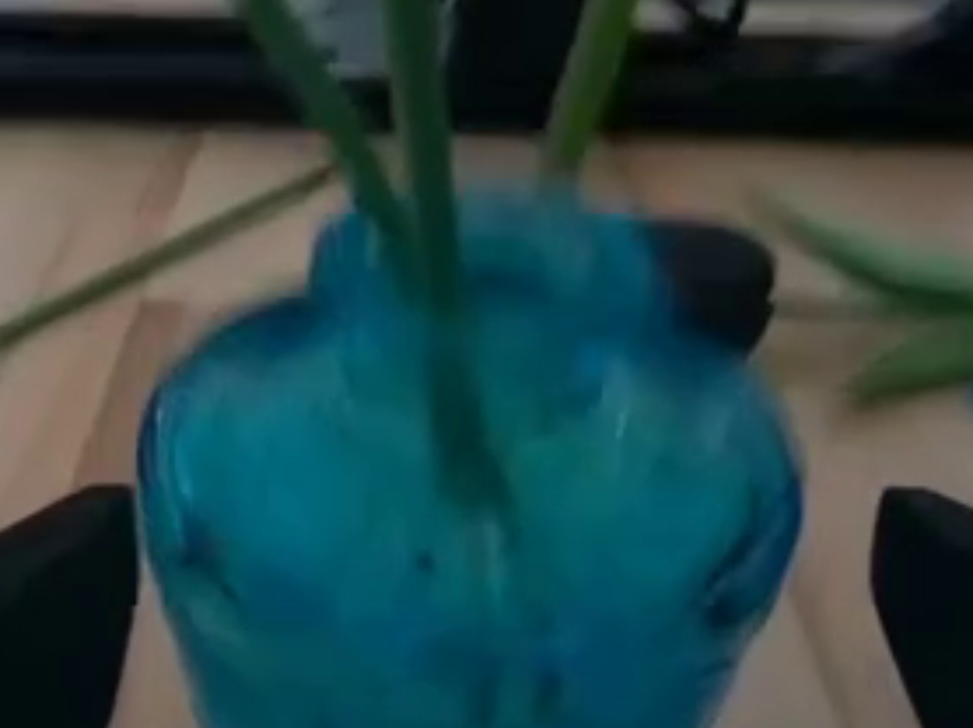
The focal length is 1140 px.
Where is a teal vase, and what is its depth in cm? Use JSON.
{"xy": [460, 656], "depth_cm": 9.1}
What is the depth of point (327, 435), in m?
0.098
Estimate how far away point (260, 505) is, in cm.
9.6
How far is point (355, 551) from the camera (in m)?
0.094
